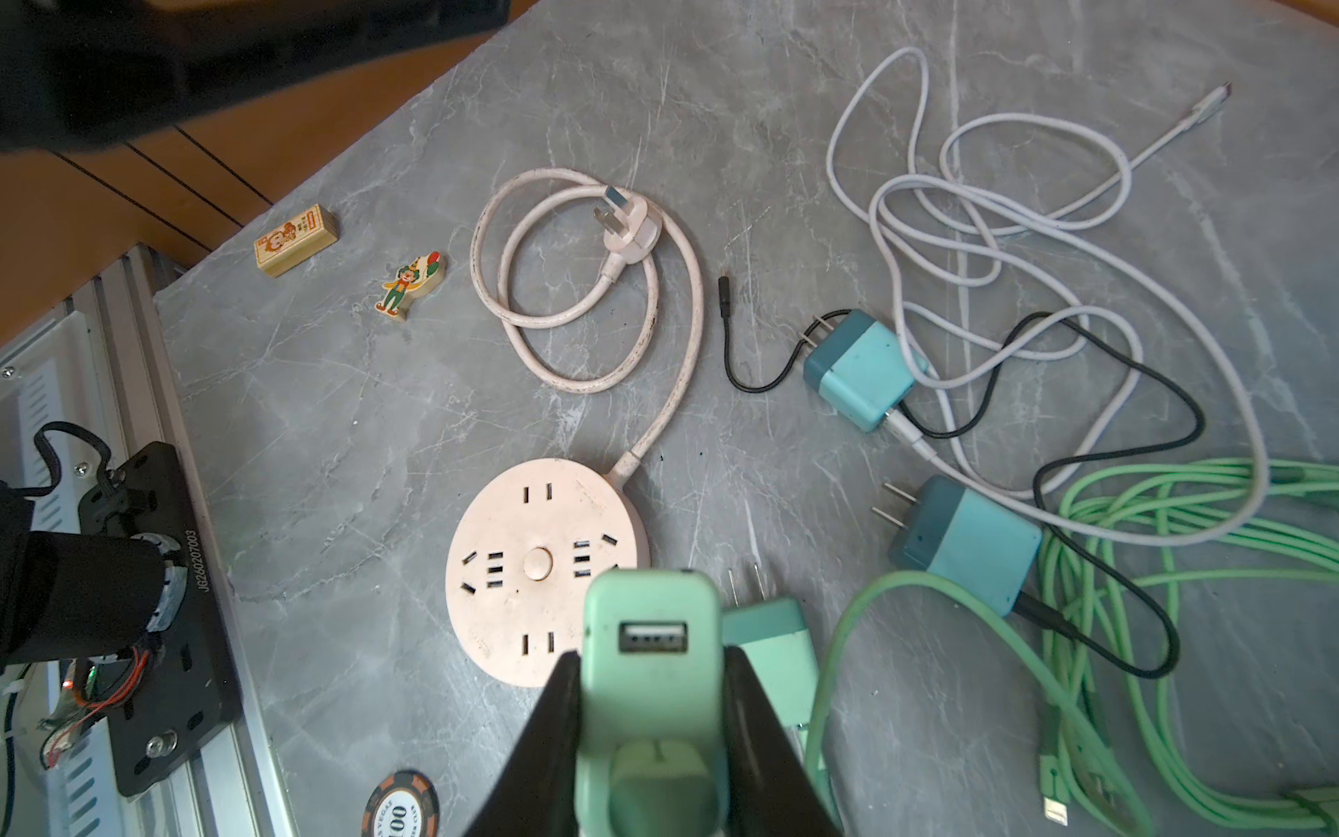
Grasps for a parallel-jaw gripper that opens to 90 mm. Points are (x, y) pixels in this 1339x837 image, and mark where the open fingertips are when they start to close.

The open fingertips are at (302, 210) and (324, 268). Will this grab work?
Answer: Yes

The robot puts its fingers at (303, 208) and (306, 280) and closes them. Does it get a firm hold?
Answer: Yes

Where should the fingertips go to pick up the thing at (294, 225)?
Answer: [[253, 268], [350, 223]]

